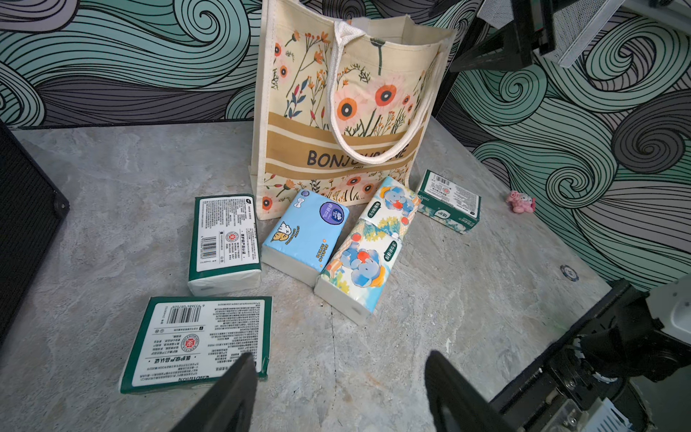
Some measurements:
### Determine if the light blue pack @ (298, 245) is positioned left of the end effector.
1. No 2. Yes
2.

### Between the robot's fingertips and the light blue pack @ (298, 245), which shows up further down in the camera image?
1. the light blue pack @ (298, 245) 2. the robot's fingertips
2.

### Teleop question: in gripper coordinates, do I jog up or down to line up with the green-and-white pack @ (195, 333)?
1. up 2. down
2.

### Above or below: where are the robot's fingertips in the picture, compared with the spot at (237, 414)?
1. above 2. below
1.

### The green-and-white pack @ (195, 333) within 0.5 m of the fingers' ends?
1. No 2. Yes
2.

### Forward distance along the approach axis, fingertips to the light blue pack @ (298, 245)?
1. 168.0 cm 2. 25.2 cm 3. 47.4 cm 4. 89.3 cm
2.

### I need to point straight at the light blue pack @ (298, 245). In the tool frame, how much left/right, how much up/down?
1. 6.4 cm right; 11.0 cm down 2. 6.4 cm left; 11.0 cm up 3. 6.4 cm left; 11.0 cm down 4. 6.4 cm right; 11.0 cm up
3.

